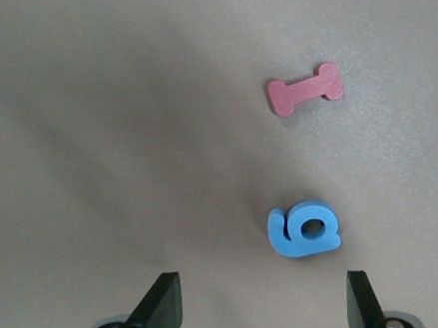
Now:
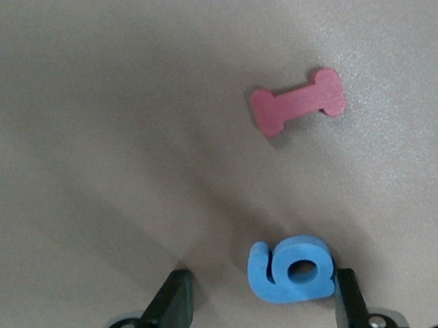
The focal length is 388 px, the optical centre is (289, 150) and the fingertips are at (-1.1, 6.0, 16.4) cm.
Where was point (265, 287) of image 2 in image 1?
[283, 243]
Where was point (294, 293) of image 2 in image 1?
[307, 247]
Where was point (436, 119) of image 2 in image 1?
[416, 103]
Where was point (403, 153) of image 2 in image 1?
[390, 130]
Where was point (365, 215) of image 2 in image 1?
[362, 183]
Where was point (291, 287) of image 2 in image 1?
[305, 243]
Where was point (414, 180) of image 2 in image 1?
[401, 154]
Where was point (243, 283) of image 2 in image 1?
[263, 241]
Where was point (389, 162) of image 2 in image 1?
[379, 138]
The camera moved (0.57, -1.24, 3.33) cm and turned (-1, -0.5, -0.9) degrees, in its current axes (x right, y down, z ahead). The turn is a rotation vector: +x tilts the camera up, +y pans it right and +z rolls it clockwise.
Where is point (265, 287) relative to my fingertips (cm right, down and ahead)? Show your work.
Same point in image 1: (283, 243)
Lens distortion: small
With the camera's turn undone = (283, 243) rotated by (1, 0.5, 0.9) degrees = (285, 236)
Disparity in y = 236 − 287 = -51 px
Pixels from centre = 236 − 150 = 86 px
Depth = (focal length × move down − pixels from centre × move ahead) ÷ disparity = (388 × (-1.24) − 86 × 3.33) ÷ (-51) = (-481.12 − 286.38) ÷ (-51) = -767.5 ÷ (-51) = 15.0 cm
Right of the camera = (x − centre x) × depth ÷ focal length = (265 − 289) × 15.0 ÷ 388 = -0.9 cm
Down from the camera = (y − centre y) × depth ÷ focal length = (287 − 150) × 15.0 ÷ 388 = 5.3 cm
From the fingertips = (right, down, depth) − fingertips = (-0.9, 5.3, 15.0) − (-1.1, 6.0, 16.4) = (0.2, -0.7, -1.4) cm
Is that point where the fingertips would close? yes
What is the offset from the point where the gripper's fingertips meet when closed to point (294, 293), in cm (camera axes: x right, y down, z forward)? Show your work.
Same point in image 1: (307, 247)
Lens distortion: small
With the camera's turn undone = (307, 247) rotated by (1, 0.5, 0.9) degrees = (309, 240)
Disparity in y = 240 − 293 = -53 px
Pixels from centre = 240 − 150 = 90 px
Depth = (focal length × move down − pixels from centre × move ahead) ÷ disparity = (388 × (-1.24) − 90 × 3.33) ÷ (-53) = (-481.12 − 299.7) ÷ (-53) = -780.82 ÷ (-53) = 14.7 cm
Right of the camera = (x − centre x) × depth ÷ focal length = (294 − 289) × 14.7 ÷ 388 = 0.2 cm
Down from the camera = (y − centre y) × depth ÷ focal length = (293 − 150) × 14.7 ÷ 388 = 5.4 cm
From the fingertips = (right, down, depth) − fingertips = (0.2, 5.4, 14.7) − (-1.1, 6.0, 16.4) = (1.3, -0.6, -1.7) cm
Is that point where the fingertips would close? yes
